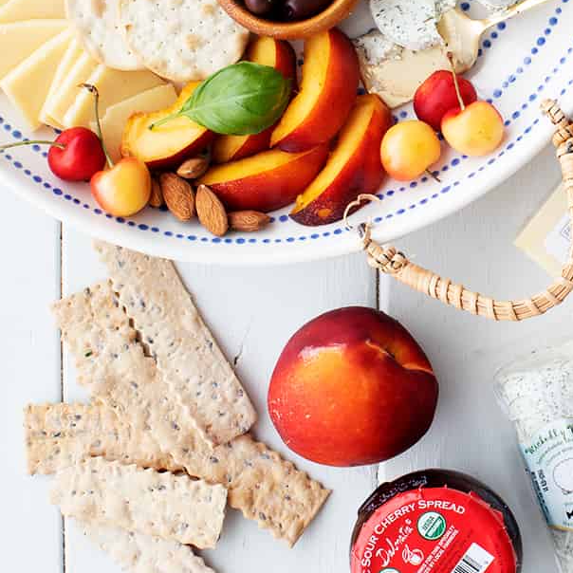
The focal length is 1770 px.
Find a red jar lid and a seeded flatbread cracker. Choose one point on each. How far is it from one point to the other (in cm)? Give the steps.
Red jar lid: at (434, 559), depth ≈ 70.7 cm
Seeded flatbread cracker: at (178, 341), depth ≈ 75.5 cm
Gap in the image plane ≈ 14.0 cm
Depth gap = 75.5 - 70.7 = 4.8 cm
Total distance = sqrt(gap in the image plane^2 + depth gap^2) = sqrt(14.0^2 + 4.8^2) = 14.8 cm
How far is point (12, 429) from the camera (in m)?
0.775
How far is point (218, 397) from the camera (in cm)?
75.6
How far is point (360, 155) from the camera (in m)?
0.704
